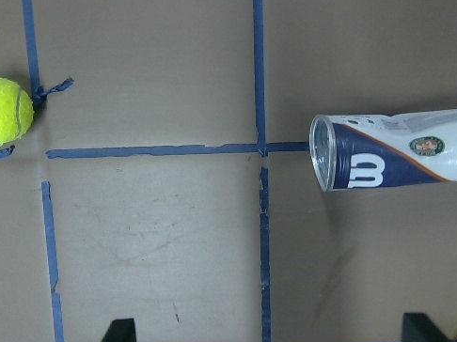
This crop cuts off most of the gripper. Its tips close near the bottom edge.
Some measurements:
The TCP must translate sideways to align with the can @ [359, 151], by 102 mm to the right.
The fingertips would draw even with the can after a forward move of 236 mm.
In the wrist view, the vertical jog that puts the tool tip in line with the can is 51 mm up.
